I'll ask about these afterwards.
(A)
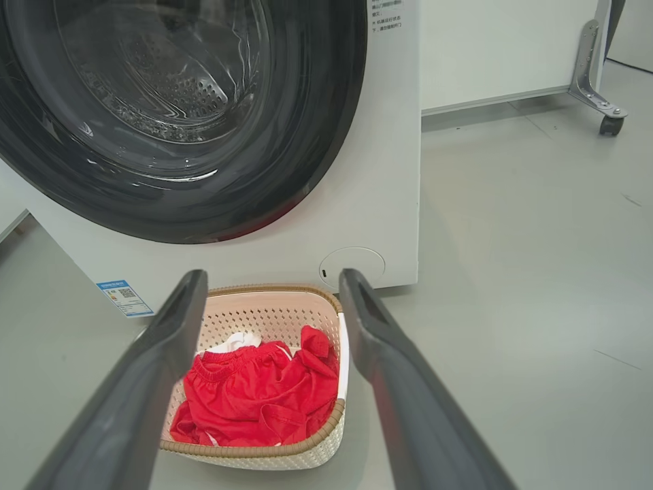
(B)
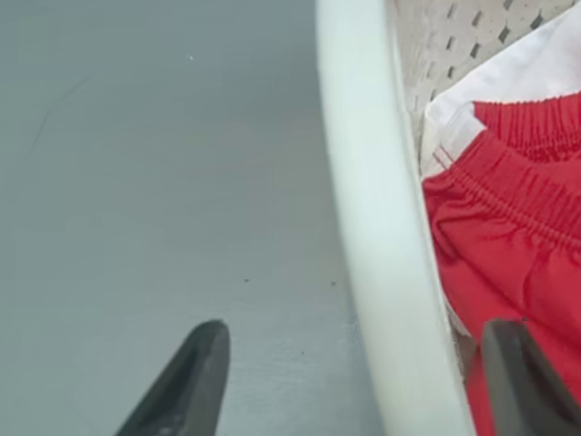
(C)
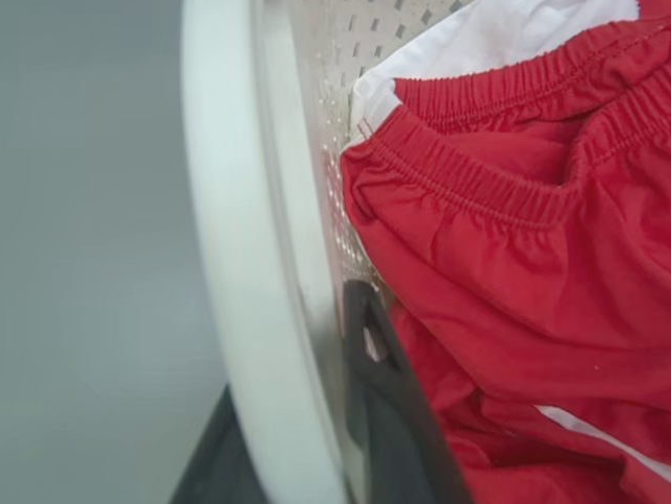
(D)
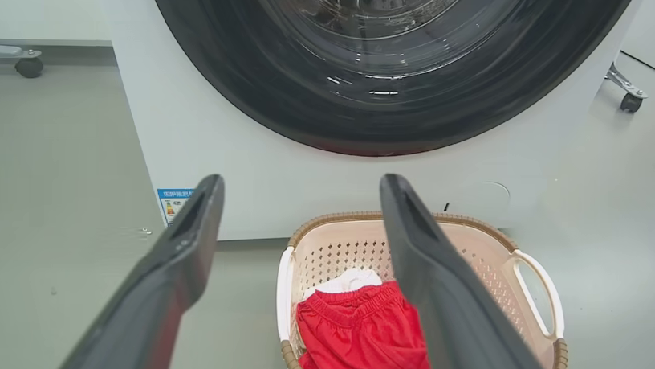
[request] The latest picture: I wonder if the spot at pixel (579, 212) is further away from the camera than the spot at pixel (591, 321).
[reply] Yes
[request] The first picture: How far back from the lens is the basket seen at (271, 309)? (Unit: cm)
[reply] 51.6 centimetres
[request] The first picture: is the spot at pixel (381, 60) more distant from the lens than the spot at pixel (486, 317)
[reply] No
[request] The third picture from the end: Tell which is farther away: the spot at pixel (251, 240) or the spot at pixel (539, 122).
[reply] The spot at pixel (251, 240)
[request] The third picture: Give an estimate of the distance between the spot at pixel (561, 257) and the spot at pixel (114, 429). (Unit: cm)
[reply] 20.4 centimetres
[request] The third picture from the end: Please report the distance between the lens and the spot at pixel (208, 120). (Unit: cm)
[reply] 29.1 centimetres
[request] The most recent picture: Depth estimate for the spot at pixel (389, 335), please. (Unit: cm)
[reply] 48.5 centimetres
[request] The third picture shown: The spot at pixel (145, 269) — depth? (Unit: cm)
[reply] 24.4 centimetres
